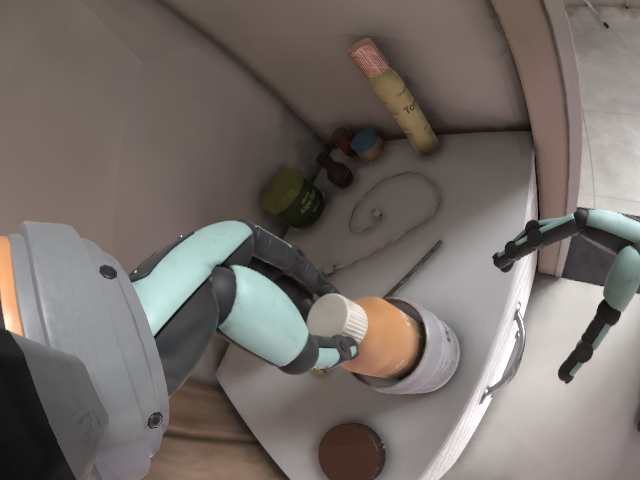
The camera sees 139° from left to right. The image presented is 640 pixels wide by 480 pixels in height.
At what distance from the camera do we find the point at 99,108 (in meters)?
0.29

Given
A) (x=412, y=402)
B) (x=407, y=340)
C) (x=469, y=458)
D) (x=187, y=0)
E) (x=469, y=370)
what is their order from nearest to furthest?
1. (x=407, y=340)
2. (x=469, y=370)
3. (x=412, y=402)
4. (x=187, y=0)
5. (x=469, y=458)

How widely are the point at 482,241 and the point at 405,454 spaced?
0.808 feet

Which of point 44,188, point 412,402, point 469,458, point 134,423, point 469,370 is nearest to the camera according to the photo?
point 134,423

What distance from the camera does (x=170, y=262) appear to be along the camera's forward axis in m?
0.07

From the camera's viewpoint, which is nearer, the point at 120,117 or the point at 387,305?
the point at 387,305

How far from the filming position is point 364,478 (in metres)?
0.19

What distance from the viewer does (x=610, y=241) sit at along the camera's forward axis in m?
0.09

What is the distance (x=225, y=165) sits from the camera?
0.45 meters

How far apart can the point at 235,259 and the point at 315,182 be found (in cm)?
49.2

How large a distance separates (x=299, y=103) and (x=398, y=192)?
28.3 cm

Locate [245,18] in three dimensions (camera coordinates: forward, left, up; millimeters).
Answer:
(310, 122, 362)

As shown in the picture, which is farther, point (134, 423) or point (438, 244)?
point (438, 244)

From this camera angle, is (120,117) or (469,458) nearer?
(120,117)

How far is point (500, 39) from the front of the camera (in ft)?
0.61

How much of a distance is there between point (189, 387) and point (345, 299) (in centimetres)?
45.7

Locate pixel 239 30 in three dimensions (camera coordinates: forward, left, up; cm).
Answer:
(34.0, 14.0, 36.4)

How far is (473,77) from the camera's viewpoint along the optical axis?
0.840 feet

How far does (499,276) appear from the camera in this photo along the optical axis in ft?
0.75

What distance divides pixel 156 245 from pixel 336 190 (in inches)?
13.59

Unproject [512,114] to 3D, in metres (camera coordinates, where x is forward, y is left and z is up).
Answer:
(0.268, -0.268, 0.175)

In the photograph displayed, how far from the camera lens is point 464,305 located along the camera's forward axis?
24.2cm

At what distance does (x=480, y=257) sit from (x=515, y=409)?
1.649 feet
